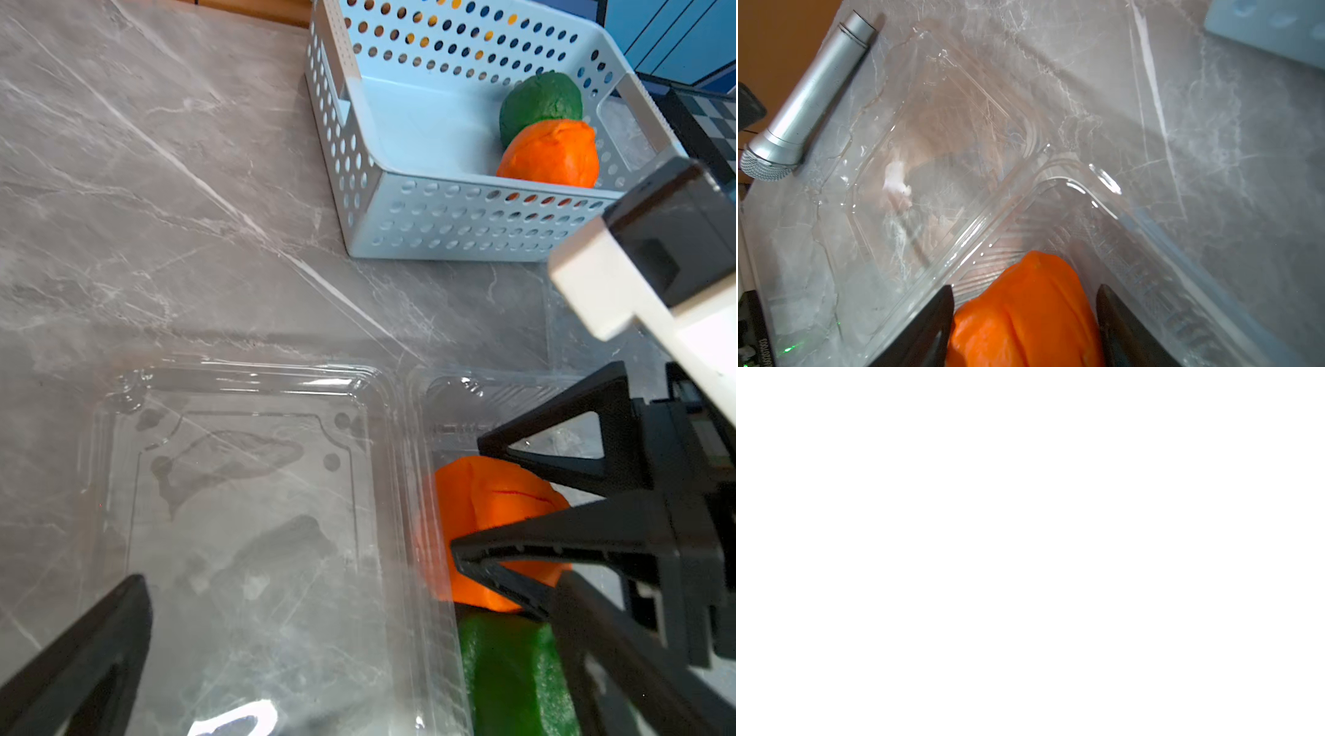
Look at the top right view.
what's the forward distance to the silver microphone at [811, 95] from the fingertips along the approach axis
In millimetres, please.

Around 204 mm to go.

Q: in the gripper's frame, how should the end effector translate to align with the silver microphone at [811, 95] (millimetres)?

266 mm left and 62 mm up to line up with the silver microphone at [811, 95].

